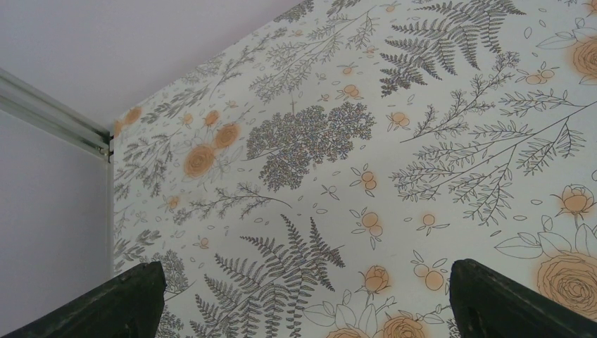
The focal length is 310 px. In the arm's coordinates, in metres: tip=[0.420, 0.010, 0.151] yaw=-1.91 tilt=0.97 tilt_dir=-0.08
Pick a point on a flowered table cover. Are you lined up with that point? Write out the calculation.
Flowered table cover: pixel (365, 151)
Going straight down, the gripper lands at: (377, 307)
Gap right in the image: about 0.005 m (measured in the arm's xy plane; from this camera angle, the point appears left of the landing spot)
Gap up in the image: about 0.123 m
Image right, in the arm's axes = (cos(yaw), sin(yaw)) = (cos(-1.91), sin(-1.91)) = (-0.333, -0.943)
Image up, in the arm's axes = (-sin(yaw), cos(yaw)) = (0.943, -0.333)
Move = gap right * image right + gap up * image up = 0.005 * (-0.333, -0.943) + 0.123 * (0.943, -0.333) = (0.114, -0.046) m
Target = tip + move = (0.420, 0.010) + (0.114, -0.046) = (0.534, -0.036) m
Distance to move = sqrt(0.114^2 + (-0.046)^2) = 0.123 m
Lined up (within 0.02 m)? 0.123 >= 0.02, so no
